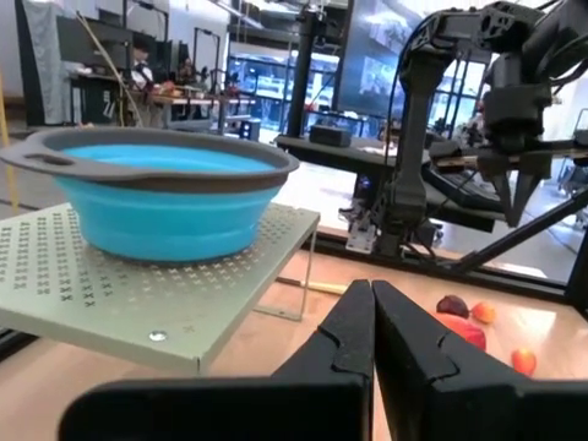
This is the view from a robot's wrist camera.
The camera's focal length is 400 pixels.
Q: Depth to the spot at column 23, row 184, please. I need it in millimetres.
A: Looks like 3612 mm.
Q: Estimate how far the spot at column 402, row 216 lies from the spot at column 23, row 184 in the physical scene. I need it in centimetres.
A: It comes to 383.1 cm.
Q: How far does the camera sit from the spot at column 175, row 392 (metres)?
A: Approximately 0.036 m.
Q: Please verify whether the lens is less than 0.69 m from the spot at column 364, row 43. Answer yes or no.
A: No
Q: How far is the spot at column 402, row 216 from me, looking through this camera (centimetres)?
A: Its depth is about 73.5 cm.
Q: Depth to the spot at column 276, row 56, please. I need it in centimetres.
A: The camera is 501.9 cm from the spot at column 276, row 56.
